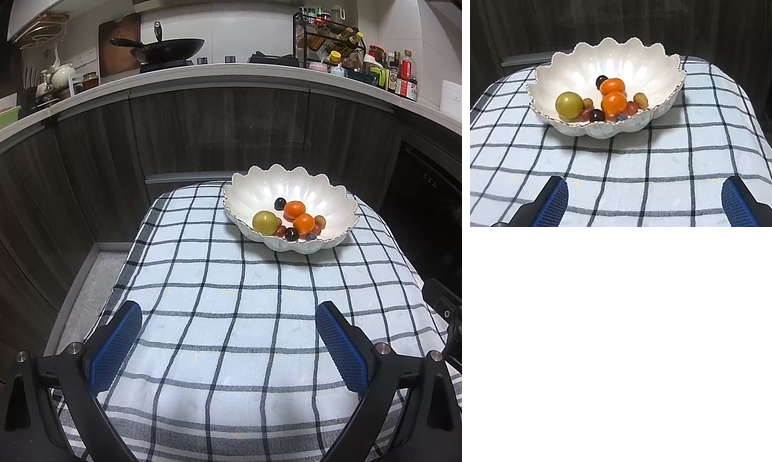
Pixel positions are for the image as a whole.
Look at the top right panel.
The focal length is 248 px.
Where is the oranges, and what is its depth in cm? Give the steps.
Location: (614, 102)
Edge pixels: (602, 110), (625, 97)
Apparent size = √((625 − 602)² + (110 − 97)²) = 26 px
True size ≈ 4.3 cm
Distance from the camera = focal length × true size / apparent size = 248 × 4.3 / 26 = 41.0 cm
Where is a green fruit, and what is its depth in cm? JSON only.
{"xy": [568, 104], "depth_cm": 39.6}
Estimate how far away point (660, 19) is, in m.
0.72
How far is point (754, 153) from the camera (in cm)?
34.4
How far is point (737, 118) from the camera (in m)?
0.41
